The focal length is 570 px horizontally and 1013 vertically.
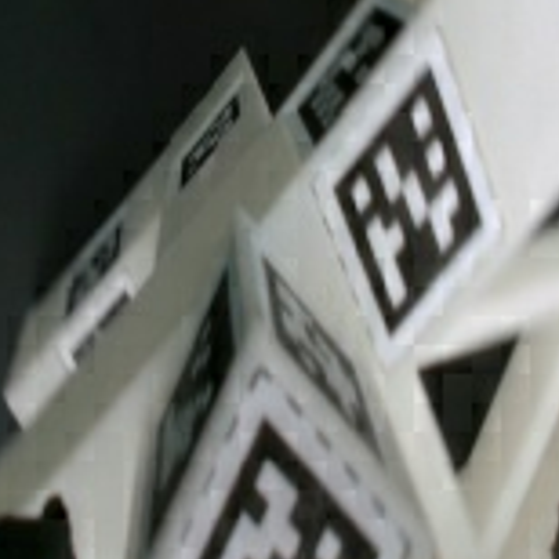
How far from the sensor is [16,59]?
0.18 metres

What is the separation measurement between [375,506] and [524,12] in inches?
2.13

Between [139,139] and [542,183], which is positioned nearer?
[542,183]

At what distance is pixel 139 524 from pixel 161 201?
9.0 cm

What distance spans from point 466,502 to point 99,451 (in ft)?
0.26

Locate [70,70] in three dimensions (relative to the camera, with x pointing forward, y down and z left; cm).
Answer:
(18.3, -3.8, 6.7)

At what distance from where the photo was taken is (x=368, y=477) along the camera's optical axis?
0.237ft

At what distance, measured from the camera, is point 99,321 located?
0.17 m

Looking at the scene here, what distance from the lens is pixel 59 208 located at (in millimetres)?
191

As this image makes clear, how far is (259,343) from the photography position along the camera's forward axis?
67 millimetres

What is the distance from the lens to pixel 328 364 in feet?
0.28

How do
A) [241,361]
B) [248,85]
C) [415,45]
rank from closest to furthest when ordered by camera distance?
[241,361] → [415,45] → [248,85]

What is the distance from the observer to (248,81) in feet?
0.52

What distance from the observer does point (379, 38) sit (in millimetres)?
101

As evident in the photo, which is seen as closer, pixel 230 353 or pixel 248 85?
pixel 230 353

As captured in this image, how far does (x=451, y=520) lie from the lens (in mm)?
120

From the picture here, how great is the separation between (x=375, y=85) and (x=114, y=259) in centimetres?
9.9

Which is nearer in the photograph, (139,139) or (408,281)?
(408,281)

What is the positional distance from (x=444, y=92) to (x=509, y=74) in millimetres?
12

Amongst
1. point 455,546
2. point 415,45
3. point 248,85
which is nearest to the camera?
point 415,45

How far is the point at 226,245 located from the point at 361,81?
0.03 metres

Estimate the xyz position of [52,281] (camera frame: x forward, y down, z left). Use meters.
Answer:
(0.196, 0.000, 0.078)

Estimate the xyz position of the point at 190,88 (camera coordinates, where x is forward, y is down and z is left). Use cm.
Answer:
(18.8, -3.5, 2.9)
